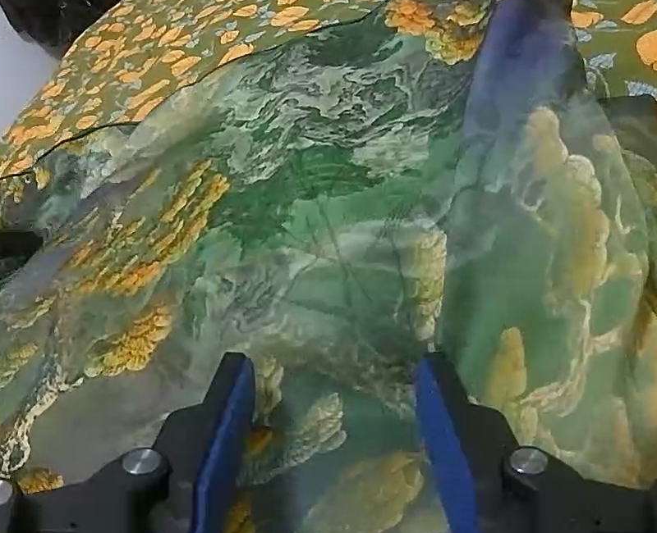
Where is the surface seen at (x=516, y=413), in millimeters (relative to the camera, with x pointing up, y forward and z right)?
(-34, 108, 43)

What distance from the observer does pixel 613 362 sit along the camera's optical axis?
0.325 ft

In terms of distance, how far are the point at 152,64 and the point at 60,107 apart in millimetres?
199

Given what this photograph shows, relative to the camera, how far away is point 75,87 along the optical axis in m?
0.68

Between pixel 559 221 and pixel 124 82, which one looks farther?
pixel 124 82

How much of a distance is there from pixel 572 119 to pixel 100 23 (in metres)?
1.15

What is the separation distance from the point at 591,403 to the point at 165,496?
0.09m

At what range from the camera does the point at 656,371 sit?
0.312ft

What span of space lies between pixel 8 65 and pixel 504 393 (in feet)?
8.94

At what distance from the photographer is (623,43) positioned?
223 millimetres

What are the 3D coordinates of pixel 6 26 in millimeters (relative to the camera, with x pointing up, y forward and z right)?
(1191, 1994, -1656)

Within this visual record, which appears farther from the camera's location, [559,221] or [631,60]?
[631,60]

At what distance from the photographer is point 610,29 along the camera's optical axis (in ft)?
0.78

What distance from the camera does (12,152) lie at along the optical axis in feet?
1.99

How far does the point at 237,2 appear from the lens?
1.908 ft

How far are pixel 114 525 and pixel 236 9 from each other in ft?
2.01

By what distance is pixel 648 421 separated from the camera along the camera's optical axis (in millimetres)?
90

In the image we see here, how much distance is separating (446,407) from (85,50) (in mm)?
1018

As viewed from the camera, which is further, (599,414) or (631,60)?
(631,60)

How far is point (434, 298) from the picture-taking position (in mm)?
135

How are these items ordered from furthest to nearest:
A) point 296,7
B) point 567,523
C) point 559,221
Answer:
point 296,7
point 559,221
point 567,523

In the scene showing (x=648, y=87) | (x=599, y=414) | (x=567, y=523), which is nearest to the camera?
(x=567, y=523)

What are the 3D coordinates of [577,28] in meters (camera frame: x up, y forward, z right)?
(0.141, 0.254, 0.151)
